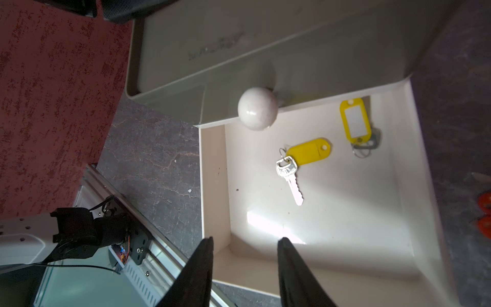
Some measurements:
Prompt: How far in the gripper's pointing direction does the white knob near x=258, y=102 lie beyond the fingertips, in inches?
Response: 2

